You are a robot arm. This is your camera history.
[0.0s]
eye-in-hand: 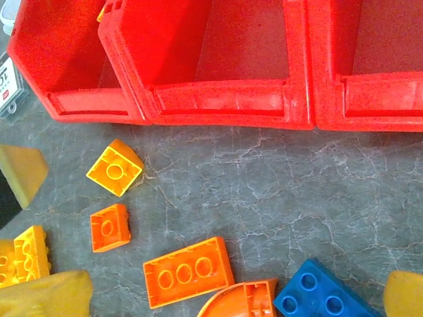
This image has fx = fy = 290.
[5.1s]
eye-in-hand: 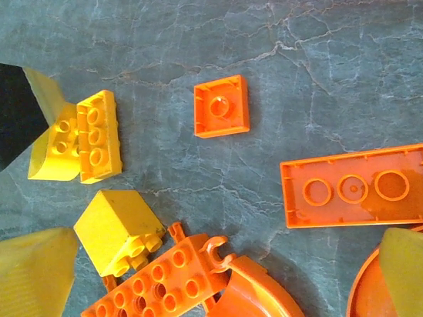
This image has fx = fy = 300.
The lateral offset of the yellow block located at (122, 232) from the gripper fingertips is 59 mm left.
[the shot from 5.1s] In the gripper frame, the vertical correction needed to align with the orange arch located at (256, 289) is 62 mm down.
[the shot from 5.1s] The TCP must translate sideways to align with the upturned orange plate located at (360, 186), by 59 mm right.
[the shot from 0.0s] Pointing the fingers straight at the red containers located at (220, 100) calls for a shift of 11 mm left and 36 mm up.
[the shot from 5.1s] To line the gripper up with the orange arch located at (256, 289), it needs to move 13 mm right.
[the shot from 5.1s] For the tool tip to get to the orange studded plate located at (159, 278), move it 37 mm left, 70 mm down and 41 mm forward.
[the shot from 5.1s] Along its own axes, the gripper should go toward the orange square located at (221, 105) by 4 mm left and 8 mm up.
